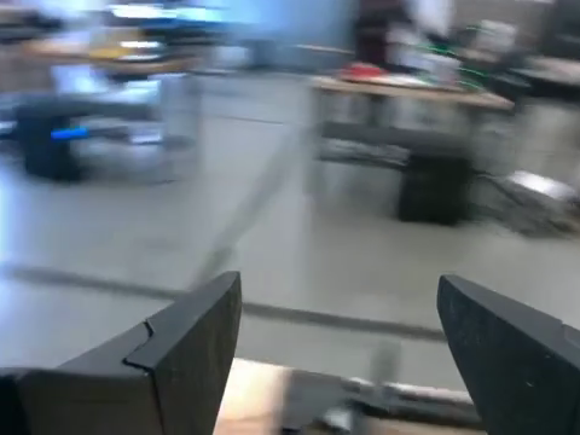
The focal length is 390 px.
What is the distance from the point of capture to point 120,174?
3.287 m

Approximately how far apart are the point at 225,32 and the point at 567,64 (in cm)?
333.9

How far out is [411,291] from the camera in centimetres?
188.5

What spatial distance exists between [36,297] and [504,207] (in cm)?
287.3

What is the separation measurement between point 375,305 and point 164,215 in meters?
1.551

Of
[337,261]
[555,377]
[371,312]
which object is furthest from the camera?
[337,261]

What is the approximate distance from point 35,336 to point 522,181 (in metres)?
2.990

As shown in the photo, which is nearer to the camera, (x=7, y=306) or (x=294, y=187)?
(x=7, y=306)

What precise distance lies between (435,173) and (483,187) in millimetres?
708

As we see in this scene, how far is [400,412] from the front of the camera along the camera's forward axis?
322 millimetres

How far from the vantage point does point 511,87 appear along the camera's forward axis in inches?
110.78

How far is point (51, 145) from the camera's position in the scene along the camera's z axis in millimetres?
2973

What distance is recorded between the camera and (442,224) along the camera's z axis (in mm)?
2523

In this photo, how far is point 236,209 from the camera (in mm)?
2711

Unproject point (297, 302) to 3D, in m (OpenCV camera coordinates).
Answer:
(0.038, 0.400, 1.838)

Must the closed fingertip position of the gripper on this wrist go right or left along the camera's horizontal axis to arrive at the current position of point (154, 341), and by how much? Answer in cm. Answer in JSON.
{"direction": "left", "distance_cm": 3.8}

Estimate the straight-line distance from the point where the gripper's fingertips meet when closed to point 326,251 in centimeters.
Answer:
213.2

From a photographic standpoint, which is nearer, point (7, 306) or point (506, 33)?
point (7, 306)

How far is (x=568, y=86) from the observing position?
278.0 centimetres

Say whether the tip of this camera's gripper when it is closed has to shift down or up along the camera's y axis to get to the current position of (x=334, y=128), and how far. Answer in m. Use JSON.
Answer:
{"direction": "up", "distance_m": 0.647}

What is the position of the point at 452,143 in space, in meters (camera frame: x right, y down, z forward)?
(1.039, -0.475, 2.457)

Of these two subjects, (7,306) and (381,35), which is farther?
(381,35)

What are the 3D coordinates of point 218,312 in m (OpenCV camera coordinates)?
(-0.016, 0.021, 0.086)

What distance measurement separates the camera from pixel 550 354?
6.3 cm

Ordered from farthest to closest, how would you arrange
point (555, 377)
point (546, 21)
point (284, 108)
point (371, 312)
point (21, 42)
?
1. point (284, 108)
2. point (21, 42)
3. point (546, 21)
4. point (371, 312)
5. point (555, 377)

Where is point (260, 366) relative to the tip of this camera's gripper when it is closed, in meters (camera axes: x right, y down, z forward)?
(-0.042, 0.120, 0.257)

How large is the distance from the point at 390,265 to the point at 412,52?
1.515 metres
